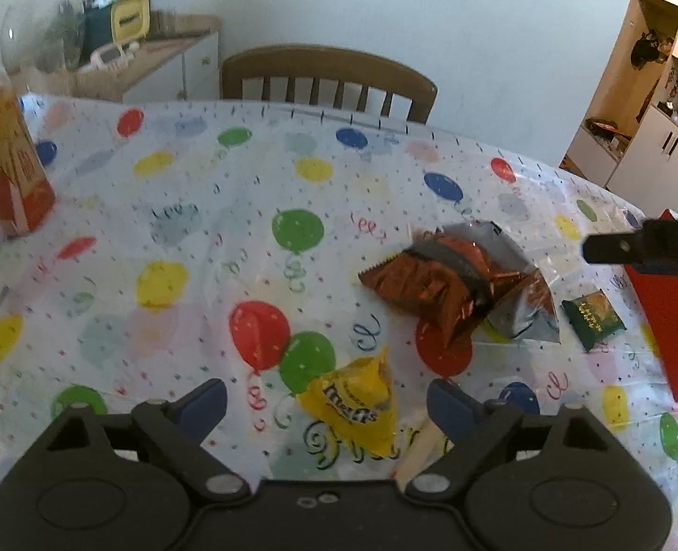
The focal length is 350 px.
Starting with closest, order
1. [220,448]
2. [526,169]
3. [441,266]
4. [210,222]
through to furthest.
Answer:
[220,448] < [441,266] < [210,222] < [526,169]

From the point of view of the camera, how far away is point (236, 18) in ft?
2.630

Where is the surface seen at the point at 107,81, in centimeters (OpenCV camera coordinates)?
(-35.7, -31.4, 39.9)

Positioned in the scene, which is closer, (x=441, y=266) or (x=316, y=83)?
(x=441, y=266)

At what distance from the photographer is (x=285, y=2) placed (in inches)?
30.62

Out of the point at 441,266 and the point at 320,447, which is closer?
the point at 320,447

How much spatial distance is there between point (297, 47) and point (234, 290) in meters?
0.614

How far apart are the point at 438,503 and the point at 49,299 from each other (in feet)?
0.899

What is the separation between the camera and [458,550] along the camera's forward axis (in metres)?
0.041

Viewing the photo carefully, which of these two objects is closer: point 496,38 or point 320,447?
point 320,447

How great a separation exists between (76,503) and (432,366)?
0.212m

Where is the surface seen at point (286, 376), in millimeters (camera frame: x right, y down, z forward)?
(-31, 60, 200)

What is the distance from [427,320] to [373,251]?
74 mm

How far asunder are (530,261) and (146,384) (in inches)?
10.44

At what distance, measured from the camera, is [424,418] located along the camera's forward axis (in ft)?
0.642

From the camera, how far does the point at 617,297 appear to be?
0.309m

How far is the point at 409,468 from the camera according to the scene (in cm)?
17.3

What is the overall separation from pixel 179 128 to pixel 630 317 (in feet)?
1.891

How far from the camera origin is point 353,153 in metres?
0.383

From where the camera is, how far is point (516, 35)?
0.806 metres

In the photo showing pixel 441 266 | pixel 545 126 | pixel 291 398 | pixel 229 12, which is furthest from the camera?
pixel 545 126

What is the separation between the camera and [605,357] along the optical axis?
24.8 cm

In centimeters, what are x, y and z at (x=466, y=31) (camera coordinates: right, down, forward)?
(38.9, -75.1, 82.7)
